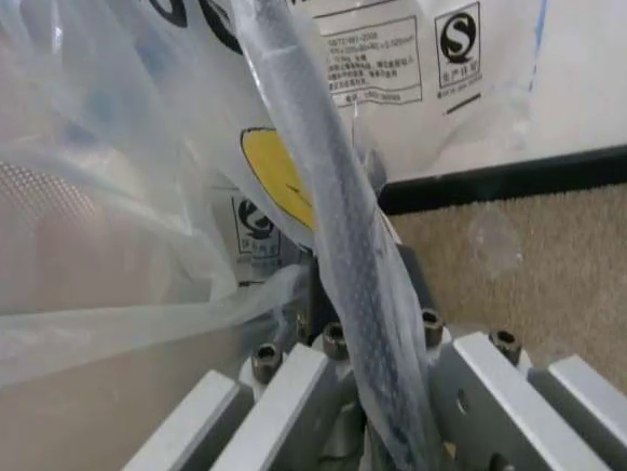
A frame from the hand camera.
Which is nearer to the camera, would you say: pixel (x=542, y=249) or pixel (x=443, y=99)?
Answer:
pixel (x=443, y=99)
